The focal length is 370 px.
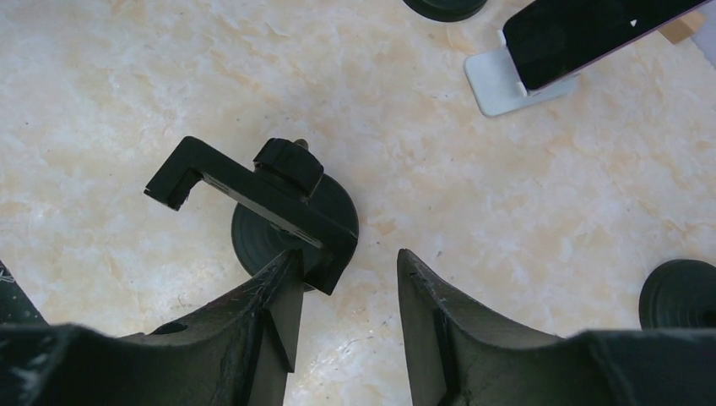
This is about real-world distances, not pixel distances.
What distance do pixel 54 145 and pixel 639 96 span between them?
1.943 feet

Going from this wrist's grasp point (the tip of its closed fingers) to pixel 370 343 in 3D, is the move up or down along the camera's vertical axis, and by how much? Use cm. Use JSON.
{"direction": "down", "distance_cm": 10.5}

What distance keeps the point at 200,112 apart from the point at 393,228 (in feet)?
0.69

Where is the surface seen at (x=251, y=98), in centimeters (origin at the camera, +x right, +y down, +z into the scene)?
(-10.1, -10.1, 34.4)

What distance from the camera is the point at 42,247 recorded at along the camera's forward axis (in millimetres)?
305

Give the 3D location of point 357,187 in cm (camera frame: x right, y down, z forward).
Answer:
(-0.1, -1.7, 34.8)

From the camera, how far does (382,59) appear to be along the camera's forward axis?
0.37 meters

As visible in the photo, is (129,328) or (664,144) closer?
(129,328)

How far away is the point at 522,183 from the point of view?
37.1 centimetres

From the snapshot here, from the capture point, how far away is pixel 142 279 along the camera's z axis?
0.31 metres

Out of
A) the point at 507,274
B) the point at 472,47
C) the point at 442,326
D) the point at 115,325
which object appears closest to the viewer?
the point at 442,326

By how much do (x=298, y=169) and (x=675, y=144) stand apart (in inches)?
17.99

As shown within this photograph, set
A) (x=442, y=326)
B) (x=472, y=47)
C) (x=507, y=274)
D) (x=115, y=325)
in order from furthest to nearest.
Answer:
(x=472, y=47) > (x=507, y=274) > (x=115, y=325) > (x=442, y=326)

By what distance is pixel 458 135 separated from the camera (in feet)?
1.21

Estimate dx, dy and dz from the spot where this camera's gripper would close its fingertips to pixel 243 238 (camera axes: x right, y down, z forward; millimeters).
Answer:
(-96, 8, 169)

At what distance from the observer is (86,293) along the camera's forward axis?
1.003ft

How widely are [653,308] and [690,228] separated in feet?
0.35

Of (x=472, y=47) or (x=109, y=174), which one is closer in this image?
(x=109, y=174)

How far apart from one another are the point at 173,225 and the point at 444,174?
0.26 meters

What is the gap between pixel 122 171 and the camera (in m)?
0.32

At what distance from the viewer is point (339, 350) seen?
1.074 feet

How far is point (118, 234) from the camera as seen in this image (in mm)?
315

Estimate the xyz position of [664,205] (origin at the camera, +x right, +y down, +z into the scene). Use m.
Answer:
(0.333, -0.001, 0.391)

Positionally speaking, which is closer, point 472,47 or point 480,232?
point 480,232

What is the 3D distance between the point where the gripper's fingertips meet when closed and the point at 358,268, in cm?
19.3

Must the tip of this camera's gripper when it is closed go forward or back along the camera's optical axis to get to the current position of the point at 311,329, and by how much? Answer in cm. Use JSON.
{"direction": "forward", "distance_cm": 17.8}

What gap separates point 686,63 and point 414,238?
386 millimetres
